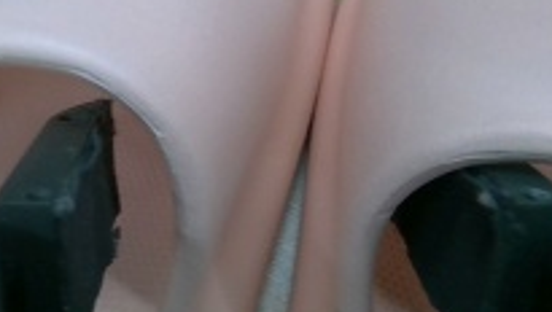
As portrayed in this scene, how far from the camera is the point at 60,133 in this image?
8.3cm

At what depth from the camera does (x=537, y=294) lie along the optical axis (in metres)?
0.075

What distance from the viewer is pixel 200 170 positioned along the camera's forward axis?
0.078m

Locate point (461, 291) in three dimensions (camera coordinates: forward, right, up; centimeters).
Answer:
(8.0, 2.4, -1.7)

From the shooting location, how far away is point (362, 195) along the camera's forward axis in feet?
0.272

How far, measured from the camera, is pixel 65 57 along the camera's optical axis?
6.9 cm

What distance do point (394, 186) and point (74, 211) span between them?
0.042 meters

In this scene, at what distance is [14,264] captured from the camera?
6.8cm

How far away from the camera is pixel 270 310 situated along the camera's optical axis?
0.142m

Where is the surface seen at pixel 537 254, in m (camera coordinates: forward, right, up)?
(0.073, 0.030, -0.011)

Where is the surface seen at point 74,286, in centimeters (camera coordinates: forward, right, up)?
(7.2, -2.5, -1.6)

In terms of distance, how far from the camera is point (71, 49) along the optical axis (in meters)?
0.069

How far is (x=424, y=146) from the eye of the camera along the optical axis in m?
0.079
